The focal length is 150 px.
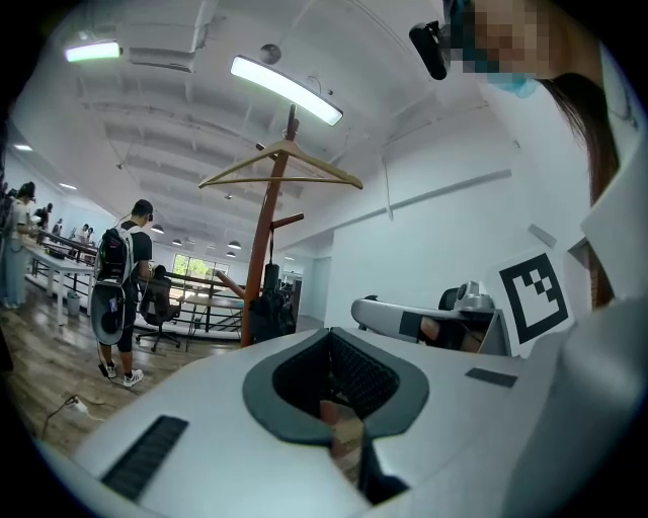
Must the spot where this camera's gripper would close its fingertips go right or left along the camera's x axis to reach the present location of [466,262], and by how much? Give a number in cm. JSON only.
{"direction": "right", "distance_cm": 114.0}

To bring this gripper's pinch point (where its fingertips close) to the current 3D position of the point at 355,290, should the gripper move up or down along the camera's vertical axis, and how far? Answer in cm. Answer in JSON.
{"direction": "down", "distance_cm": 37.4}

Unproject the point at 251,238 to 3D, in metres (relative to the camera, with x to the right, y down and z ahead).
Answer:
(-2.598, -0.653, 5.060)

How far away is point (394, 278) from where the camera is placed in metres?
1.49

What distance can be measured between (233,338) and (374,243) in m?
2.91

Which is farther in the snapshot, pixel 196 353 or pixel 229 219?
pixel 229 219

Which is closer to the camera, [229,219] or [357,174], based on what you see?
[357,174]

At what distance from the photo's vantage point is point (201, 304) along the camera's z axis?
179.9cm

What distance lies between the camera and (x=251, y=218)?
465.3cm

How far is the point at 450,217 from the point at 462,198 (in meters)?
0.21

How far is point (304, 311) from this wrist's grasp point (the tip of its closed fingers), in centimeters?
410.5

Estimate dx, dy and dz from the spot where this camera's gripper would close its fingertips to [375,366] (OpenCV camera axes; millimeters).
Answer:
(16, 0, -47)

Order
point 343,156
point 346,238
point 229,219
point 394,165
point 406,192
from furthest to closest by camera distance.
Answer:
point 229,219 → point 343,156 → point 346,238 → point 394,165 → point 406,192

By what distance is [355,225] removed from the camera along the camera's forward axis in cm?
212.3

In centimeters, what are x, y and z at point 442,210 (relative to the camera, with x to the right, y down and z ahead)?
(112.0, -43.7, 121.3)

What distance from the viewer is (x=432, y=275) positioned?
1.19 meters

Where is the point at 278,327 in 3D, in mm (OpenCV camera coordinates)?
(-92, 140, 280)

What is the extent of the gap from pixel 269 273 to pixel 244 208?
485.1cm

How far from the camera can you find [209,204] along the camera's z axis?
3870 millimetres

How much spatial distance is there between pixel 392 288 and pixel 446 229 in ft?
2.55

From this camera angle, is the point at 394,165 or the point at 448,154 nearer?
the point at 448,154

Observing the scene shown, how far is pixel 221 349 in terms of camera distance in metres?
1.90

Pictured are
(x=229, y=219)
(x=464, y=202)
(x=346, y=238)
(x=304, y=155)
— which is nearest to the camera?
(x=304, y=155)

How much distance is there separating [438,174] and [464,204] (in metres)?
0.42

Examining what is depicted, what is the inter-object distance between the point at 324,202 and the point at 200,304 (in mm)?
2709

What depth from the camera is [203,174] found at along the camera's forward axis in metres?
2.98

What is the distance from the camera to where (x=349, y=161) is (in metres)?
2.52
